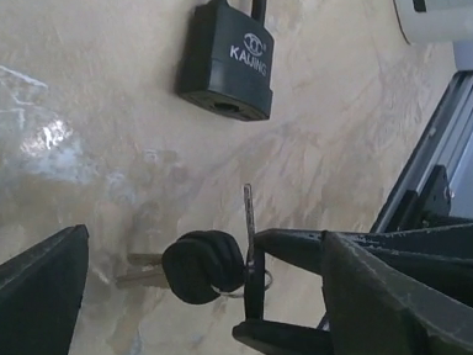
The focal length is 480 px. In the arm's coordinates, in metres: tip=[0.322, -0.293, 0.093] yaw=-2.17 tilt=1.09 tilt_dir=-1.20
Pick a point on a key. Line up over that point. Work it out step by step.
Key: at (202, 268)
Where the gripper would land: (64, 212)
Error right in the picture ≈ 0.024 m
Error up in the picture ≈ -0.017 m
Picture right, in the arm's axes = (cos(yaw), sin(yaw)) = (cos(-2.17), sin(-2.17)) = (-0.564, -0.826)
Picture up, in the arm's axes = (-sin(yaw), cos(yaw)) = (0.826, -0.564)
Move = error right × picture right + error up × picture up = 0.024 × (-0.564, -0.826) + (-0.017) × (0.826, -0.564) = (-0.028, -0.010) m
Goal = tip + move = (0.322, -0.293) + (-0.028, -0.010) = (0.294, -0.303) m
Length of the move = √((-0.028)² + (-0.010)²) = 0.030 m
Lined up already (within 0.02 m)? 0.030 ≥ 0.02, so no
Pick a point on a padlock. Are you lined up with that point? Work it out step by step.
Padlock: at (227, 62)
Where the gripper would land: (64, 212)
Error right in the picture ≈ 0.072 m
Error up in the picture ≈ 0.070 m
Picture right, in the arm's axes = (cos(yaw), sin(yaw)) = (cos(-2.17), sin(-2.17)) = (-0.564, -0.826)
Picture up, in the arm's axes = (-sin(yaw), cos(yaw)) = (0.826, -0.564)
Move = error right × picture right + error up × picture up = 0.072 × (-0.564, -0.826) + 0.070 × (0.826, -0.564) = (0.017, -0.099) m
Goal = tip + move = (0.322, -0.293) + (0.017, -0.099) = (0.339, -0.392) m
Length of the move = √(0.017² + (-0.099)²) = 0.100 m
Lined up (within 0.02 m)? 0.100 ≥ 0.02, so no
